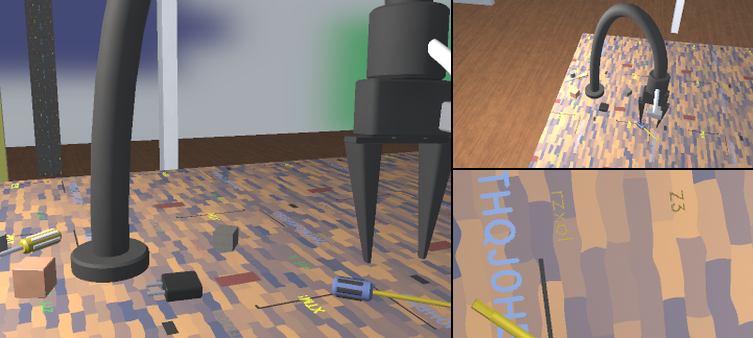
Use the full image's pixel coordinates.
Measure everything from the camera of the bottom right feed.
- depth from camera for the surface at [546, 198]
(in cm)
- The surface at [546, 198] lies at roughly 18.1 cm from the camera.
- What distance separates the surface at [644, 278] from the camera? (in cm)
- Measured from the camera, the surface at [644, 278] is 19.1 cm away.
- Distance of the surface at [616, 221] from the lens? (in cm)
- The surface at [616, 221] lies at roughly 18.7 cm from the camera.
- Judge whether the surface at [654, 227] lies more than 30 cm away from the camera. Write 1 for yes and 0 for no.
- 0
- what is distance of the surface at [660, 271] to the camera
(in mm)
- Seen from the camera, the surface at [660, 271] lies at a depth of 192 mm.
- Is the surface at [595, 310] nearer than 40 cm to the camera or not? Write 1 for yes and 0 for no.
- 1
